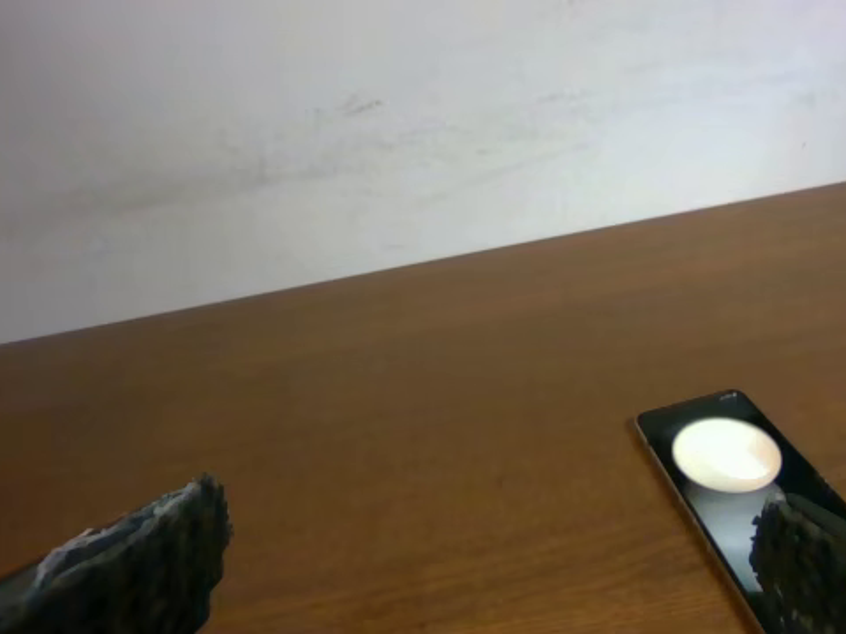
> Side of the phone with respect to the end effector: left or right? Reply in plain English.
right
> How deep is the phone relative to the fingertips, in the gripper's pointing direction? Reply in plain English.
14.4 cm forward.
